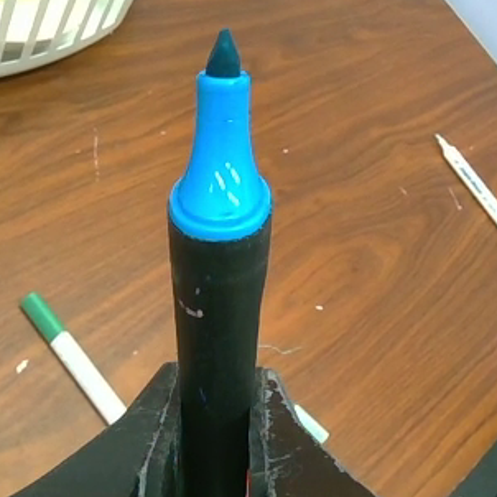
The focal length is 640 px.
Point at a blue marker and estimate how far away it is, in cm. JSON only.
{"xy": [216, 369], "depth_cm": 10.9}
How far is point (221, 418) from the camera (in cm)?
11.6
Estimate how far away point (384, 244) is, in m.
0.53
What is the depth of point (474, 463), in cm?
47.4
